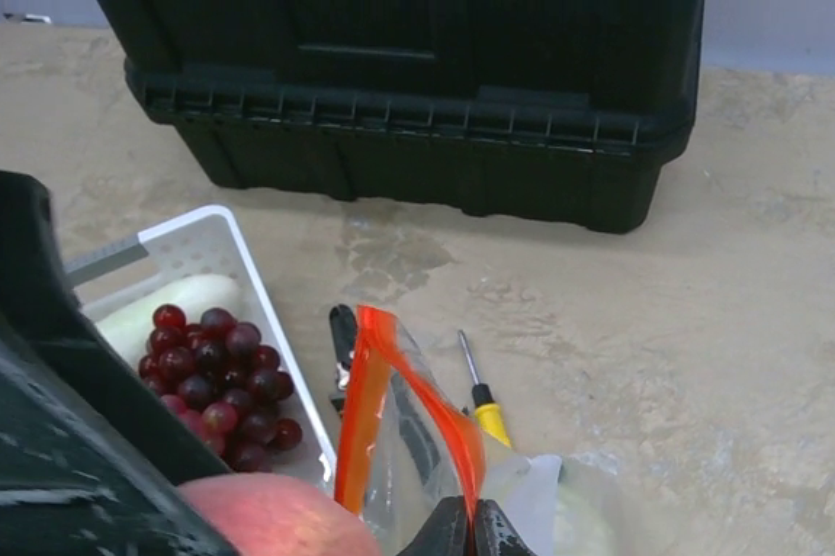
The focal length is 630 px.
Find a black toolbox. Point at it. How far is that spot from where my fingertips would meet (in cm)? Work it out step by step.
Where the fingertips would meet: at (470, 512), depth ≈ 14.6 cm
Black toolbox: at (488, 108), depth ≈ 41.4 cm
Forward = object depth - fingertip depth = 41.4 - 14.6 = 26.8 cm
Right of the fingertips ≈ 0.8 cm
Down from the fingertips ≈ -19.9 cm
Straight-line distance = √(forward² + right² + down²) = √(26.8² + 0.8² + (-19.9)²) = 33.4 cm
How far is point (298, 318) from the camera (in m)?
0.491
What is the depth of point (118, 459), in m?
0.132
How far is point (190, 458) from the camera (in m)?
0.197
